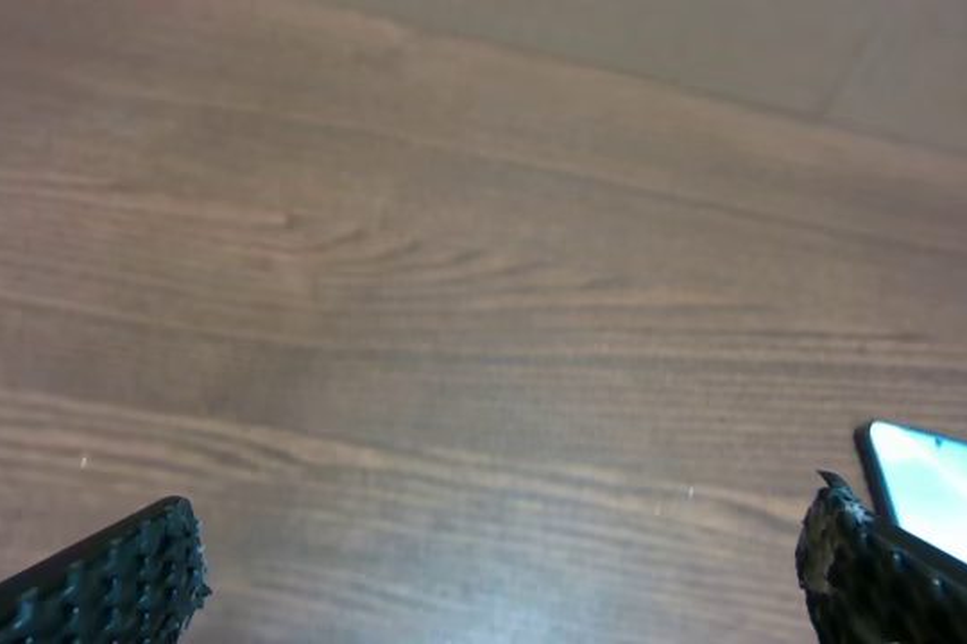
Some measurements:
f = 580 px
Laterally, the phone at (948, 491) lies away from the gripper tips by 21.2 cm right.
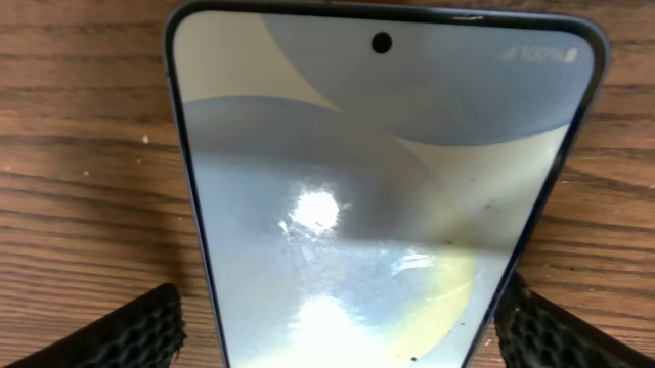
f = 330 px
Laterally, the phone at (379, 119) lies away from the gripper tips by 1.1 cm right.
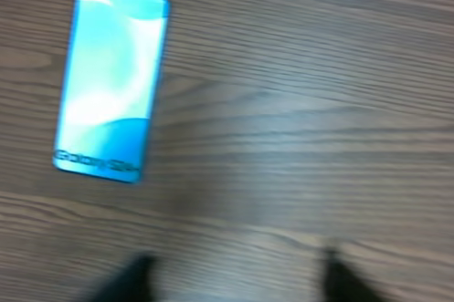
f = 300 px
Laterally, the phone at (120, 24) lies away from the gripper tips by 8.7 cm left.
